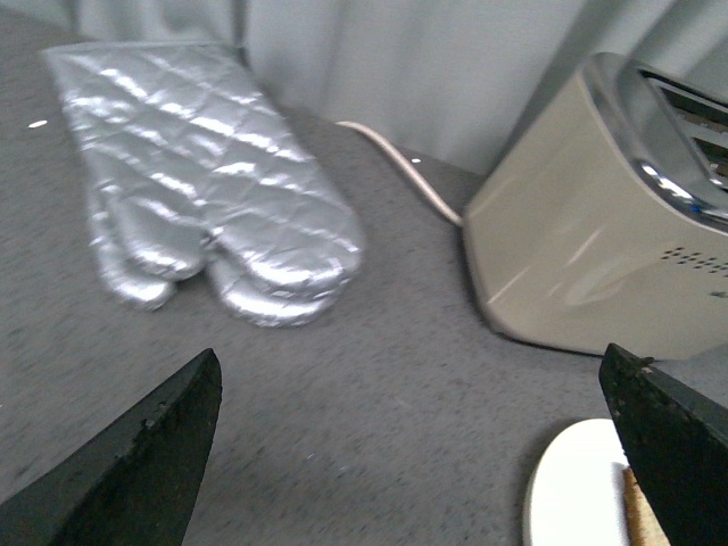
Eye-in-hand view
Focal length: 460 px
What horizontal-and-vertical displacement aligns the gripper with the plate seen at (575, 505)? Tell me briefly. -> Roughly 13.0 cm to the right and 21.3 cm down.
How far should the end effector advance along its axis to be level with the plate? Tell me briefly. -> Roughly 10.5 cm ahead of the tips.
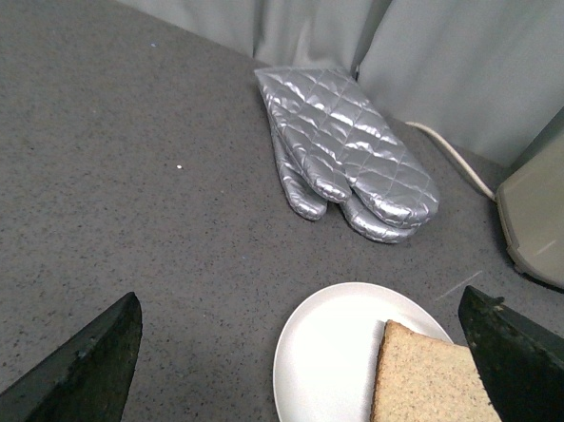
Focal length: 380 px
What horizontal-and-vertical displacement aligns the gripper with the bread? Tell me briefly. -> Roughly 13.3 cm to the right and 21.4 cm down.
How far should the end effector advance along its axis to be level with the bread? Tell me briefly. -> Roughly 11.8 cm ahead of the tips.
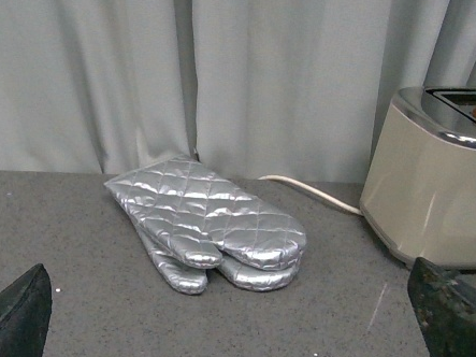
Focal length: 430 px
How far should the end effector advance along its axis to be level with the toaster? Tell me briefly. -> Roughly 31.3 cm ahead of the tips.
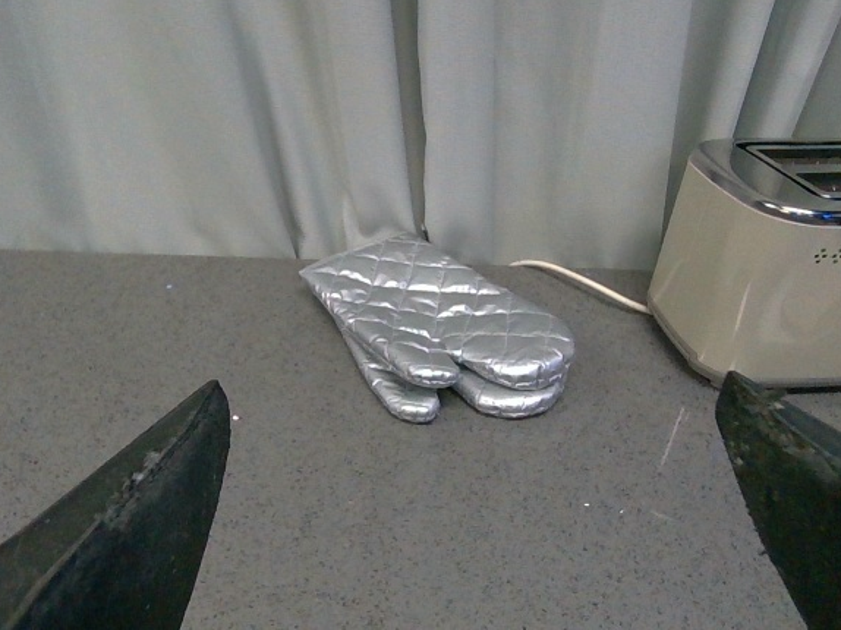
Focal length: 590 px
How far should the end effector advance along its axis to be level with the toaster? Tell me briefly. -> Roughly 31.2 cm ahead of the tips.
